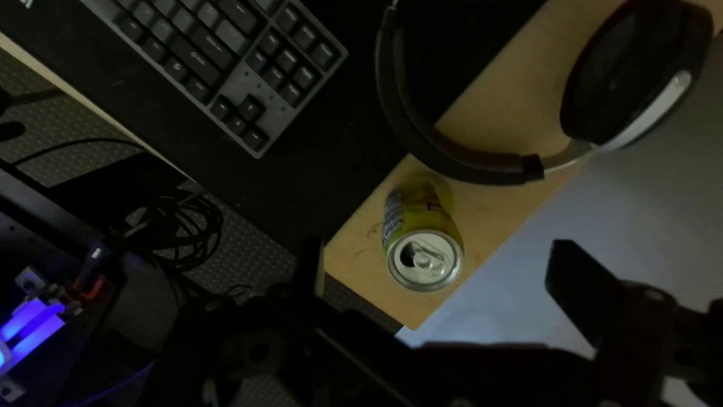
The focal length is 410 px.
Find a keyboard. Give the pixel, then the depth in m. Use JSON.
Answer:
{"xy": [237, 68], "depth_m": 0.358}

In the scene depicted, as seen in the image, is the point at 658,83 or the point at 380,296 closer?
the point at 658,83

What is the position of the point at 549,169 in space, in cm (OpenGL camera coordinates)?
(16.1, 3.1, -35.4)

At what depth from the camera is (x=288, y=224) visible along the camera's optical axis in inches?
16.93

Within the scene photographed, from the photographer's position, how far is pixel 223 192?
1.388ft

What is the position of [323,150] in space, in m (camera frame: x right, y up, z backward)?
(-0.037, 0.054, -0.398)

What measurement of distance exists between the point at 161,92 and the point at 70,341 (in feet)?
1.27

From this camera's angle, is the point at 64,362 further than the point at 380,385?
Yes

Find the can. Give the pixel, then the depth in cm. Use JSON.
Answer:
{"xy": [426, 226], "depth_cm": 28.9}

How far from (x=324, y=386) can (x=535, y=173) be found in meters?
0.29

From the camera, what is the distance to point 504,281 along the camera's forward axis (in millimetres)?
1013

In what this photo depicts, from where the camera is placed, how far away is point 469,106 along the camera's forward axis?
0.37 meters

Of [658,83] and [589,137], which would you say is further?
[589,137]

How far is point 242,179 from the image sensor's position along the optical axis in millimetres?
416

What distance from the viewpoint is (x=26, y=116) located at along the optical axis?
124.2 centimetres

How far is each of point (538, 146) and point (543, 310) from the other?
569mm

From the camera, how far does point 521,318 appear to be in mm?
881

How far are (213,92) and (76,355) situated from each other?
44.2cm

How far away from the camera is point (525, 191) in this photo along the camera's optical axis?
0.40 m
